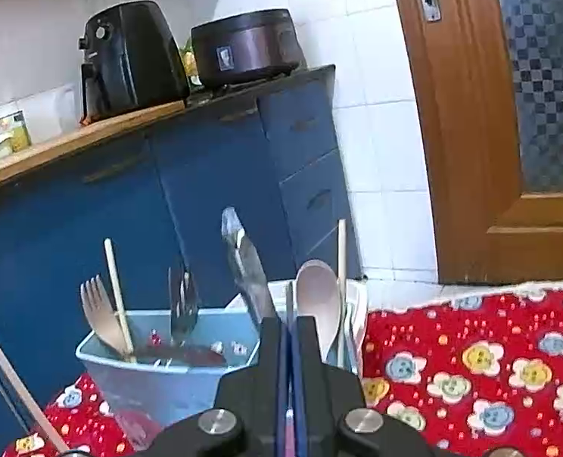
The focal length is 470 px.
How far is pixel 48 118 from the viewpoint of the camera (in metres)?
1.17

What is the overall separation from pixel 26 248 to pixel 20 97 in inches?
26.22

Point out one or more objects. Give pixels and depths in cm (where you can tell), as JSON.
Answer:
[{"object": "thin metal utensil handle", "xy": [288, 305]}, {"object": "red flowered tablecloth", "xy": [502, 384], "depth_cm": 35.5}, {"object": "light blue utensil box", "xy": [162, 380], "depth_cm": 27.4}]

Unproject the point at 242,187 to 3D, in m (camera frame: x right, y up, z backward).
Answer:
(-0.095, 0.100, -1.130)

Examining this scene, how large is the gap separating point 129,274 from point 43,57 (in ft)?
2.50

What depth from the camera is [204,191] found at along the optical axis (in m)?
1.02

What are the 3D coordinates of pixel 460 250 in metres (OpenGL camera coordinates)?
(0.589, -0.076, -1.453)

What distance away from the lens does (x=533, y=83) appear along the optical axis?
1.12 meters

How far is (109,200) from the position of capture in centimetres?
80.6

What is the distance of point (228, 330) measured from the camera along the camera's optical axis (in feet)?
1.07

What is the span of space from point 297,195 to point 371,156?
34.1 centimetres

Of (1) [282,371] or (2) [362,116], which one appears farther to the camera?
(2) [362,116]

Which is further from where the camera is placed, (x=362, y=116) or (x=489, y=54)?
(x=362, y=116)

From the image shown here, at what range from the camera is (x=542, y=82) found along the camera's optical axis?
3.639ft

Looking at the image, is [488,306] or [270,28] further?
[270,28]

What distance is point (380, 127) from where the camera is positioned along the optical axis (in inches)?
57.22

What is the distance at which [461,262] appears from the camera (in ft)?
4.81

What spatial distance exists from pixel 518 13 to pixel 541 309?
39.77 inches
